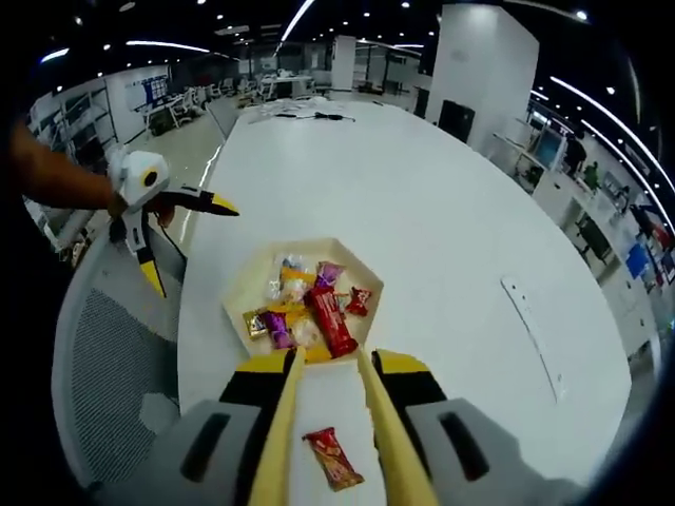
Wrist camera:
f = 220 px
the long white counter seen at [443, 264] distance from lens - 377 mm.
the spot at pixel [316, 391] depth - 230 mm.
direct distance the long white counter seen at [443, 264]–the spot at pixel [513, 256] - 226 mm.
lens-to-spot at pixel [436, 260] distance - 380 mm.
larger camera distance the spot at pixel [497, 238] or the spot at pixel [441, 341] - The spot at pixel [497, 238].
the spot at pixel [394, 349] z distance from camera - 272 mm.
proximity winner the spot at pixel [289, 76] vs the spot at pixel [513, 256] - The spot at pixel [513, 256].
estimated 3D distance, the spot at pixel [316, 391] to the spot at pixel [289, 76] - 6055 mm.
